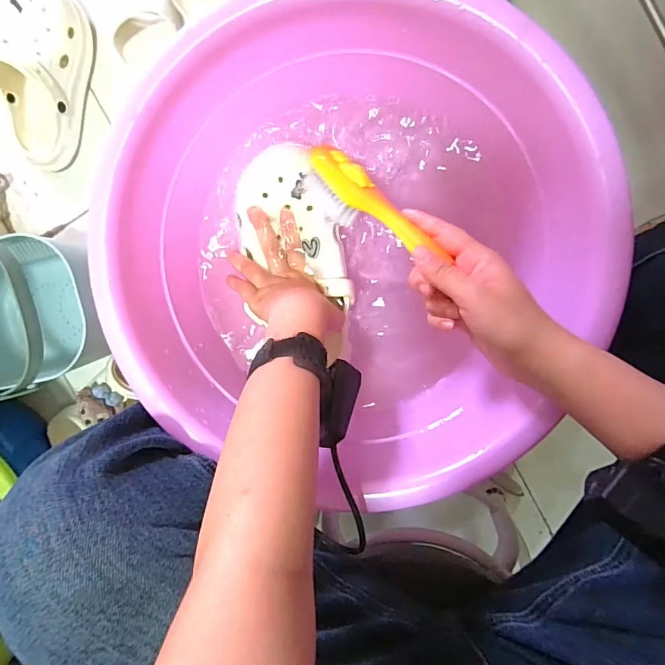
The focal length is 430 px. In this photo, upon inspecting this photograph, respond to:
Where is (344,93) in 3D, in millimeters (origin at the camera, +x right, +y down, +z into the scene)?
(11, -238, 411)

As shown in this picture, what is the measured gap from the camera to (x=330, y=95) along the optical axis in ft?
1.353

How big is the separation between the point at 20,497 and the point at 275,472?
6.90 inches

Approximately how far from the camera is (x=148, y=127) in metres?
0.331

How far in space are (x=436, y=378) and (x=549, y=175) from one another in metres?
0.222

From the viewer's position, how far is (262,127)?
424mm

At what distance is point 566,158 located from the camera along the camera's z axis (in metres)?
0.314

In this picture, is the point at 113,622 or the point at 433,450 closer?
the point at 113,622

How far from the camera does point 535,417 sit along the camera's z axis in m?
0.330

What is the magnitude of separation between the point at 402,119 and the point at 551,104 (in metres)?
0.155

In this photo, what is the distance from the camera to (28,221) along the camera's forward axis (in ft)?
2.287

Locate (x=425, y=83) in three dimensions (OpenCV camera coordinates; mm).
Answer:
(89, -239, 396)

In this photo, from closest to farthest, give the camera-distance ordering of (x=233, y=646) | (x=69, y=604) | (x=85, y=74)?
(x=233, y=646) < (x=69, y=604) < (x=85, y=74)

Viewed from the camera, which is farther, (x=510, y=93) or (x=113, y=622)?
(x=510, y=93)

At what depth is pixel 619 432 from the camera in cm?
26.3

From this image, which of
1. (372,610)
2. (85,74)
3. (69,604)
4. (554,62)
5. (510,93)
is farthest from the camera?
(85,74)

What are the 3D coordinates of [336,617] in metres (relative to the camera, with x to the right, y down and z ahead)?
(0.002, 0.225, 0.351)

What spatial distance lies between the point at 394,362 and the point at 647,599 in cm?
28.8

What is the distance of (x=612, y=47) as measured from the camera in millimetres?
451

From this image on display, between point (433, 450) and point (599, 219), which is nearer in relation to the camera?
point (599, 219)

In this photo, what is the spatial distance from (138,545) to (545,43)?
42.7 cm

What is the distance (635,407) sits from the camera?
10.12 inches

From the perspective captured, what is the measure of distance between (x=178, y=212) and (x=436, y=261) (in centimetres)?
25.9
